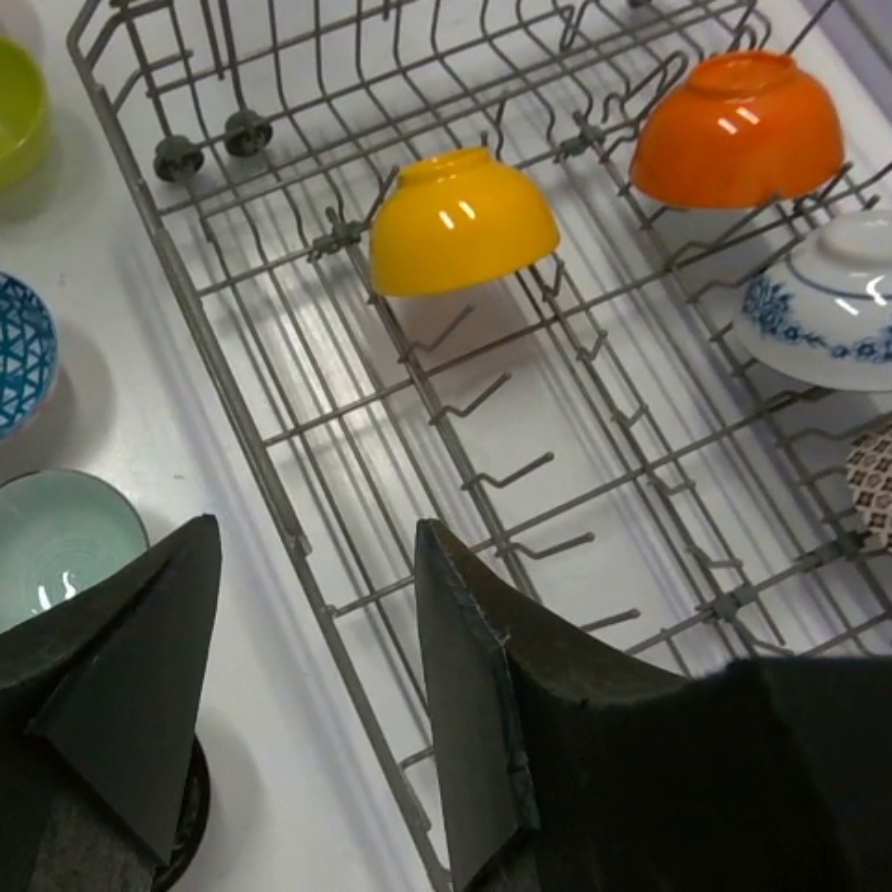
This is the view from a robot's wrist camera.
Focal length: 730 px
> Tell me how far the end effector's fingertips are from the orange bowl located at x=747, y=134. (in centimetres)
It measures 38.0 centimetres.
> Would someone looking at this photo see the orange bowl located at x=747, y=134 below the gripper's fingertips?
No.
